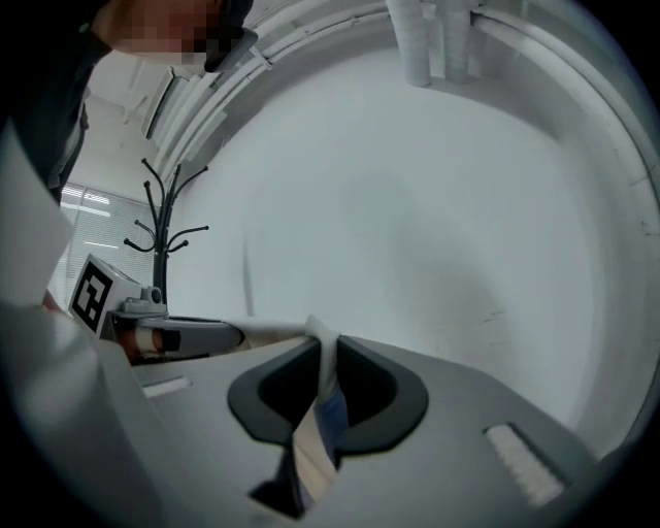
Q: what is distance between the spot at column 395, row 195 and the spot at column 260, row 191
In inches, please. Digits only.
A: 27.1
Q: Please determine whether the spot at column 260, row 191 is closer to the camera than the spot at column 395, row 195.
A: No
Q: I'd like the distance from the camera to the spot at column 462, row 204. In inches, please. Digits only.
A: 14.8
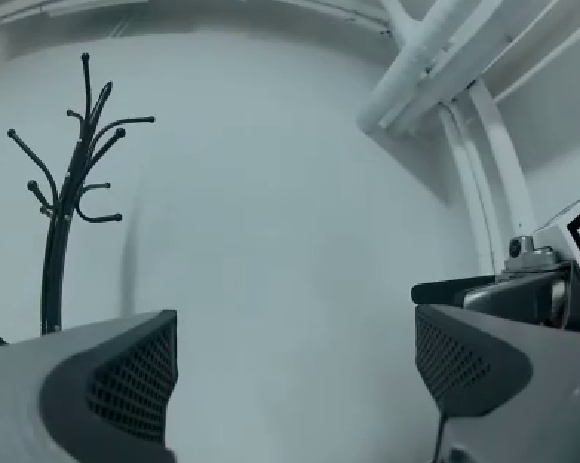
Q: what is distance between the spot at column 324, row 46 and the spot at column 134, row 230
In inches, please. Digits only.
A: 61.1
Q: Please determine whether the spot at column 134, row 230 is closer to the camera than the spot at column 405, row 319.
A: Yes
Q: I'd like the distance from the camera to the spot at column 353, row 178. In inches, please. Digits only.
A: 40.6
